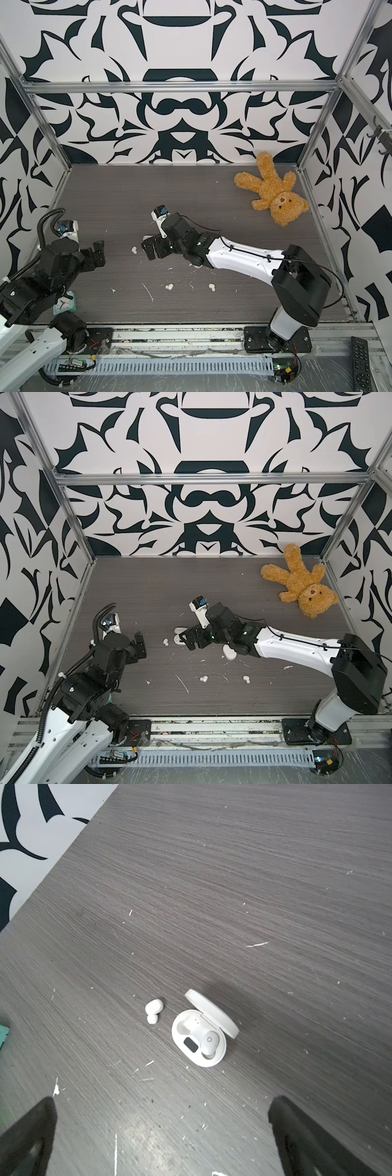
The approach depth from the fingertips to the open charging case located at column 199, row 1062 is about 9.5 cm.
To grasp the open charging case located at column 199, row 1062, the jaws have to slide right.
